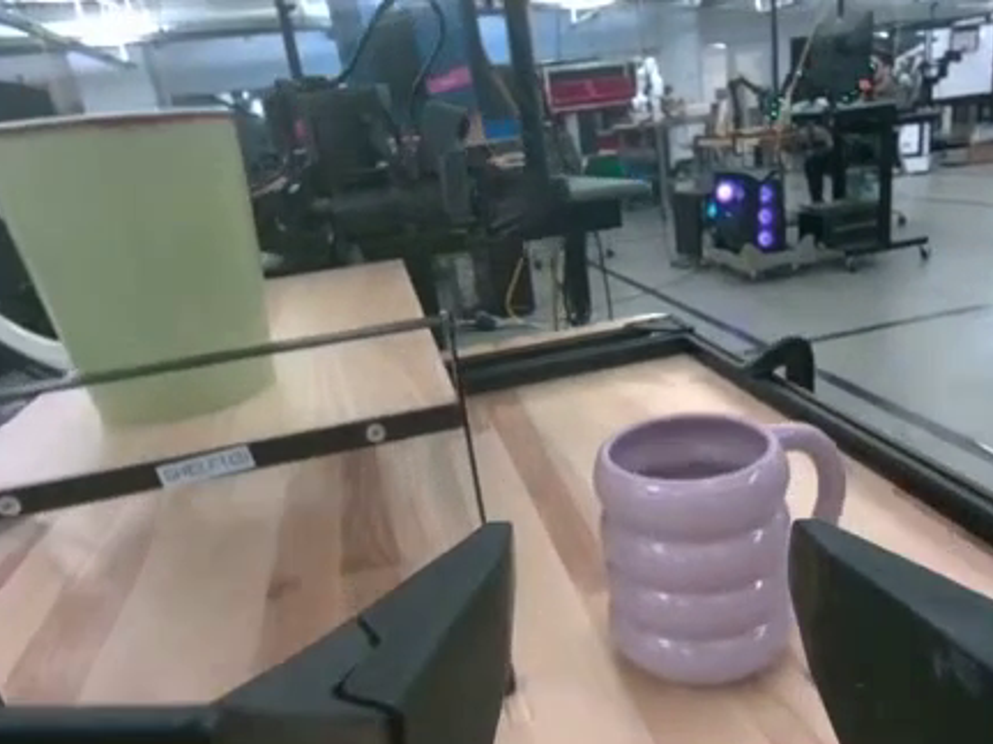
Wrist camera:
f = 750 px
The sideways correction needed to align the end effector with the purple mug is 0.039 metres to the right.
To be level with the purple mug, the gripper must still advance 0.175 metres.
